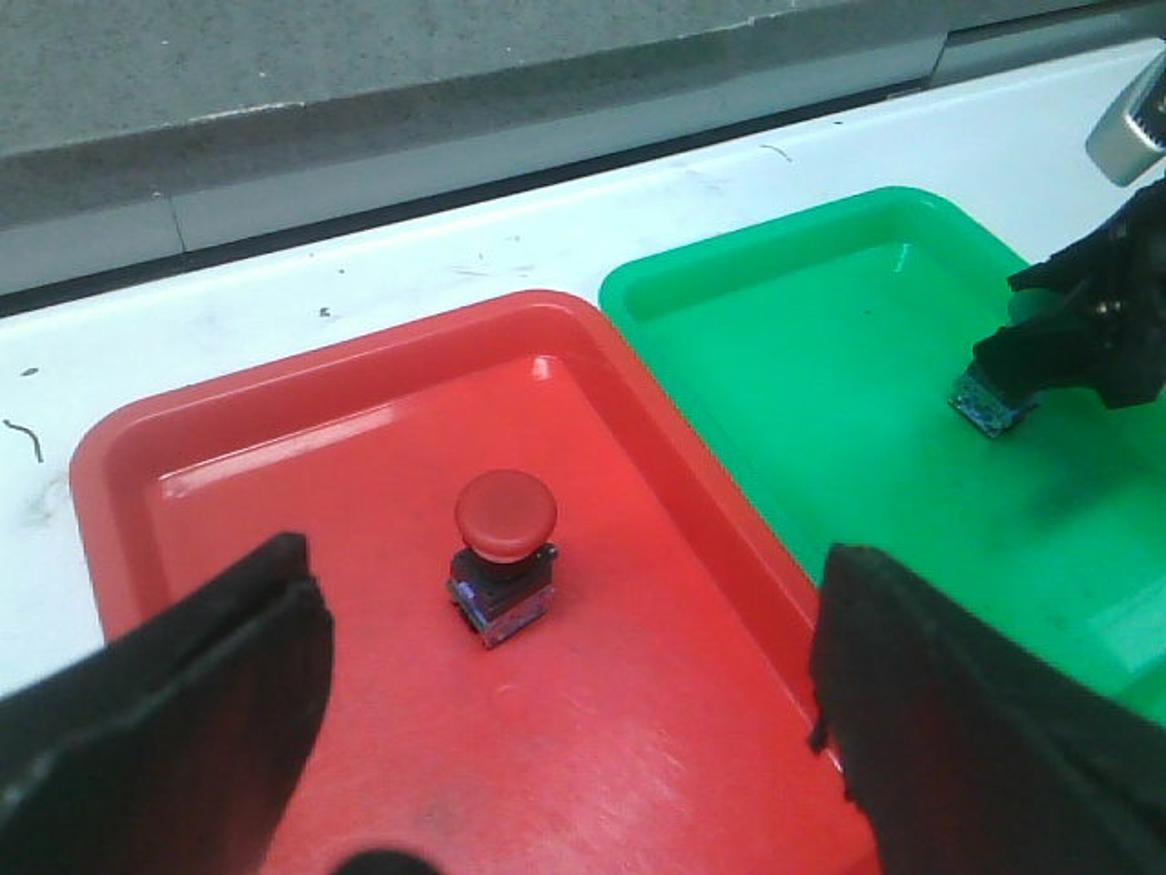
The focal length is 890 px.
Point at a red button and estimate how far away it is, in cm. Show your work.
Pixel: (503, 511)
Endpoints: (456, 516), (556, 516)
Apparent span = 556 - 456 = 100 px
Actual span ≈ 3.7 cm
Depth = focal length · actual span / apparent span = 890 · 3.7 / 100 = 32.9 cm
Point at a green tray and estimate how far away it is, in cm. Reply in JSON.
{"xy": [811, 336], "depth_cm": 52.6}
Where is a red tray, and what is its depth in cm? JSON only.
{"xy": [625, 737], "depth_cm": 35.6}
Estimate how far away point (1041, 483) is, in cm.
46.6
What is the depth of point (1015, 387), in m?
0.451
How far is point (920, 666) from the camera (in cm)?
8.8
